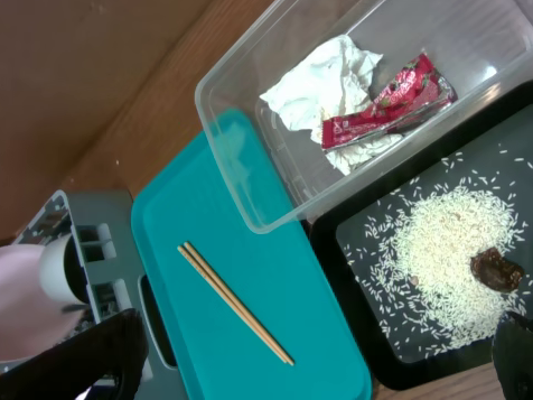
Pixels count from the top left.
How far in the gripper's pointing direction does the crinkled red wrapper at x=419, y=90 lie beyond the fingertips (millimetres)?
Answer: about 291 millimetres
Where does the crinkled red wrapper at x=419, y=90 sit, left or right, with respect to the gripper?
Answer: right
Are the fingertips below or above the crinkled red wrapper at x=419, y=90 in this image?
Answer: below
